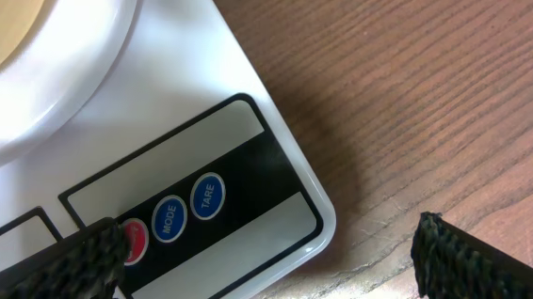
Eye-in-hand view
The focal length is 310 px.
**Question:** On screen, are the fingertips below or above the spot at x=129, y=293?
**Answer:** above

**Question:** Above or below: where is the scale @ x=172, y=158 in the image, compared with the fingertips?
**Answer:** above

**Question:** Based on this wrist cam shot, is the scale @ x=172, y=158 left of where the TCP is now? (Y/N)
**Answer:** Y

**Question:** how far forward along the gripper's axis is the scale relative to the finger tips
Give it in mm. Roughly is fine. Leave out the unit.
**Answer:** 13

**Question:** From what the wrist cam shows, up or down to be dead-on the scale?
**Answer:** up

